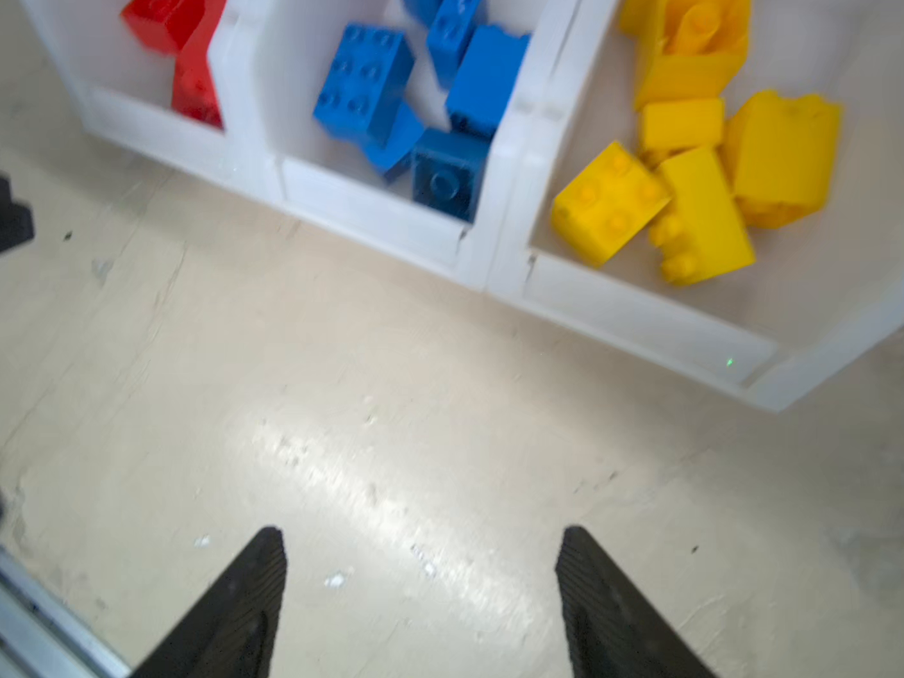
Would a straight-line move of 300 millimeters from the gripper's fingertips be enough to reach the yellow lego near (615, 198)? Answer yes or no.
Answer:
yes
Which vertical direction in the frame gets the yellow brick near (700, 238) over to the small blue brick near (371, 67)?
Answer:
up
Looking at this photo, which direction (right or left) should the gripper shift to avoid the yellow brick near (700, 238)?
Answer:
left
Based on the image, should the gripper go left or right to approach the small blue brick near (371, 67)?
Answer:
left
